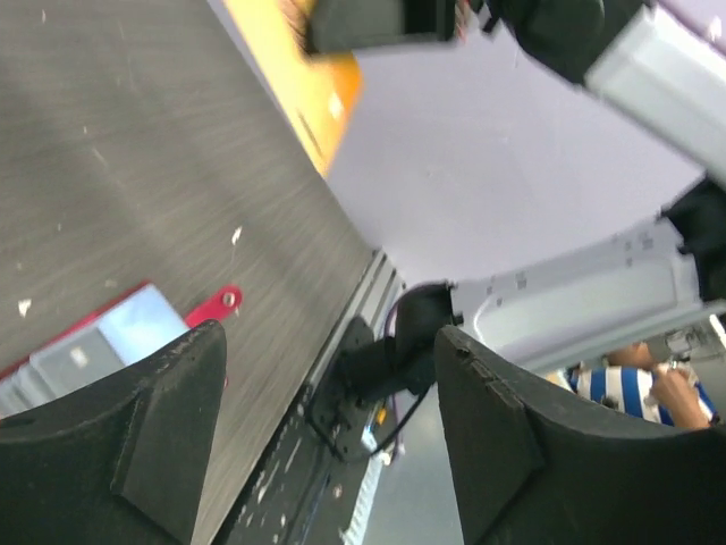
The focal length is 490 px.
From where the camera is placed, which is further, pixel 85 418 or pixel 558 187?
pixel 558 187

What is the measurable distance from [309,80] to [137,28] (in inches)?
17.19

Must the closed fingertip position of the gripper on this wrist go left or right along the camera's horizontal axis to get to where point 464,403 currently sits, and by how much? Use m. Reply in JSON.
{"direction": "right", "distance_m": 0.035}

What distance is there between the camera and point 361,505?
18.27 inches

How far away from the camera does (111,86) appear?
430mm

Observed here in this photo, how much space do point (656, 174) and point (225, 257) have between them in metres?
0.57

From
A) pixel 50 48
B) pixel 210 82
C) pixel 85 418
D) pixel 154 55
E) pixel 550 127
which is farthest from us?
pixel 550 127

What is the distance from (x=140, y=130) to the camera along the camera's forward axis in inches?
17.23

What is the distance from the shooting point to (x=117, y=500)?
75 mm

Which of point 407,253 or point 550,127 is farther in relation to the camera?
point 407,253

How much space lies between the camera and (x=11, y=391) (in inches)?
9.32

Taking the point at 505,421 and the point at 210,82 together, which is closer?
the point at 505,421

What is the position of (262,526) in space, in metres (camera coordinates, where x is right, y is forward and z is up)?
(-0.075, 0.358, -0.189)

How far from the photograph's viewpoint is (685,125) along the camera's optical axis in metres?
0.33

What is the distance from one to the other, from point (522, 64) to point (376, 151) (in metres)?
0.23

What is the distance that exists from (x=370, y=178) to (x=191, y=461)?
2.201 feet

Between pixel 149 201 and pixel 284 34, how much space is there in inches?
11.37

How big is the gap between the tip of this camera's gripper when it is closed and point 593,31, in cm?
24.8

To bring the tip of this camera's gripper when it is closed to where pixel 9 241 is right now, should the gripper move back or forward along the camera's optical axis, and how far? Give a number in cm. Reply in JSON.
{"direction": "forward", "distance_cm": 13.9}

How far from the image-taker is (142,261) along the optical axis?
1.219 ft

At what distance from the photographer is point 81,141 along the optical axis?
37.1cm

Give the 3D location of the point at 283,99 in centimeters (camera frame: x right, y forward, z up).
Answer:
(-2.8, 16.7, 5.9)

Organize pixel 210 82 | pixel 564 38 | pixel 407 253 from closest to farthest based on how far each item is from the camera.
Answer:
pixel 564 38
pixel 210 82
pixel 407 253

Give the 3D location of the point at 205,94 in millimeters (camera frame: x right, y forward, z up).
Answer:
(-184, 563, 207)

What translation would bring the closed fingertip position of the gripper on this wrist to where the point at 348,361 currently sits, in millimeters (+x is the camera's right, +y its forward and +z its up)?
(-5, 376, -77)

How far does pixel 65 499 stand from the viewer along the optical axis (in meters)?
0.06

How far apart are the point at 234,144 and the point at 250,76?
0.17 m
